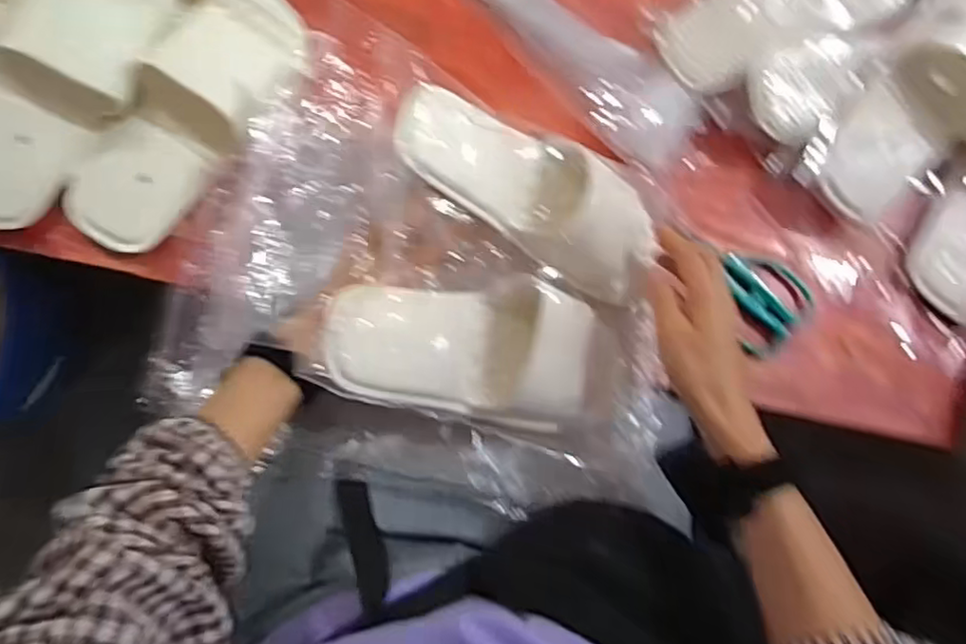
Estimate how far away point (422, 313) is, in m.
0.459
